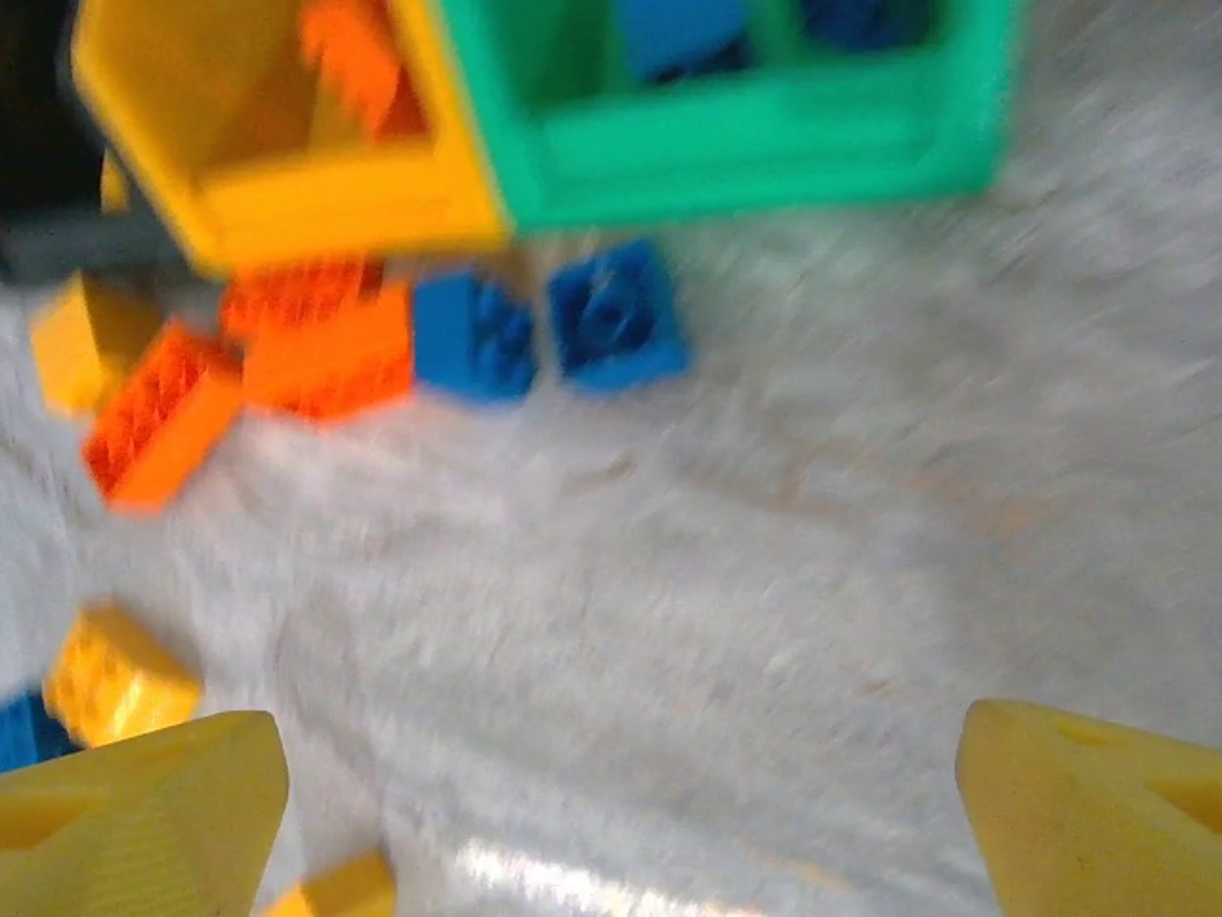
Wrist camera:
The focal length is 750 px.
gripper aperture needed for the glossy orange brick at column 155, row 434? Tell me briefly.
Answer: 37 mm
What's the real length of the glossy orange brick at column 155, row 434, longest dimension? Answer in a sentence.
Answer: I'd guess 69 mm.
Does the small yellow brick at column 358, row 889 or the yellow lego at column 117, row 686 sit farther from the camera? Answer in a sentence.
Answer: The yellow lego is more distant.
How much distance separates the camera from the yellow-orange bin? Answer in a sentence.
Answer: I'd estimate 236 mm.
